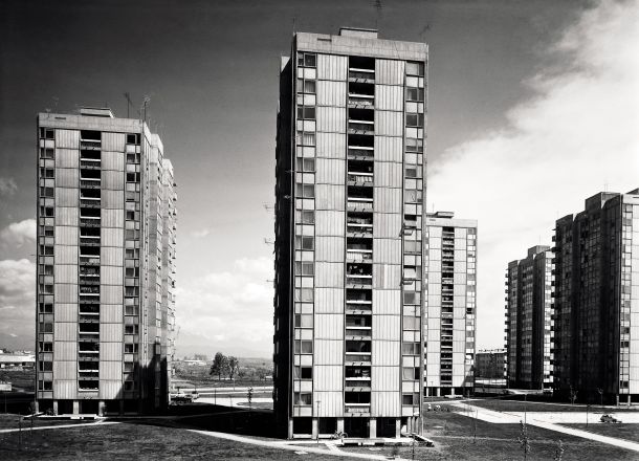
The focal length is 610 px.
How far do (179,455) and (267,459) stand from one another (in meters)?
11.0

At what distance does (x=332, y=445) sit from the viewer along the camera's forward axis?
79000 millimetres

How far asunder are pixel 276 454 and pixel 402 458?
49.0ft

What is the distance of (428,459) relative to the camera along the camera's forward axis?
232 ft

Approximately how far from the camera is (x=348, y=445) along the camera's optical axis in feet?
261

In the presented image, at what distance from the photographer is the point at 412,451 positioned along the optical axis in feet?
241

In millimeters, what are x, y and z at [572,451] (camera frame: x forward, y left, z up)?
(78938, -32545, -28367)

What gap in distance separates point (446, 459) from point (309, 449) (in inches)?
657

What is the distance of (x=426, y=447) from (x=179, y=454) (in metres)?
30.8

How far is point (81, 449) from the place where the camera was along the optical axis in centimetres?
7575

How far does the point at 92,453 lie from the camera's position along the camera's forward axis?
7388 cm

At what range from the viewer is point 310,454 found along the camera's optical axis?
73062 mm

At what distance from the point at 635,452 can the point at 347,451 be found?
3731cm

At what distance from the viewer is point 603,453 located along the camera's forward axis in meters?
78.0

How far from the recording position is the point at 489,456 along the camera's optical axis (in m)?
73.6

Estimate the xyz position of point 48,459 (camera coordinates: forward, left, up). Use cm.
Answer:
(6994, 3086, -2609)

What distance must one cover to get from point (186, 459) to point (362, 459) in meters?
20.1

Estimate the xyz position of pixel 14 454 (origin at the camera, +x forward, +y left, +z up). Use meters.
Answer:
(73.19, 36.42, -26.68)
